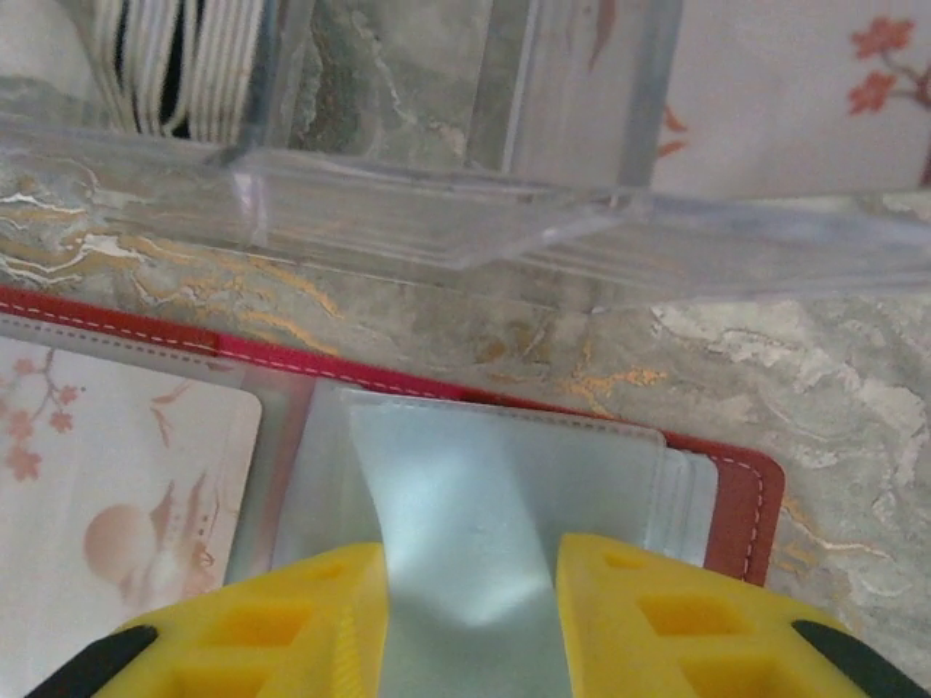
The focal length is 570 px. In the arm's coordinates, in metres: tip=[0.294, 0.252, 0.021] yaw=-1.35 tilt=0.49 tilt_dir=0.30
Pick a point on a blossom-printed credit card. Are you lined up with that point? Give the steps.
Blossom-printed credit card: pixel (124, 458)
Spot straight below the gripper: (474, 559)
Offset right in the image: about -0.064 m
Offset up in the image: about 0.017 m
Image right, in the arm's axes = (cos(yaw), sin(yaw)) = (cos(-1.35), sin(-1.35)) = (0.219, -0.976)
Image up, in the arm's axes = (-sin(yaw), cos(yaw)) = (0.976, 0.219)
Move = offset right * image right + offset up * image up = -0.064 * (0.219, -0.976) + 0.017 * (0.976, 0.219) = (0.003, 0.066) m
New position = tip + move = (0.294, 0.252) + (0.003, 0.066) = (0.297, 0.318) m
Distance to move = sqrt(0.003^2 + 0.066^2) = 0.066 m
Lined up (within 0.02 m)? 0.066 >= 0.02, so no
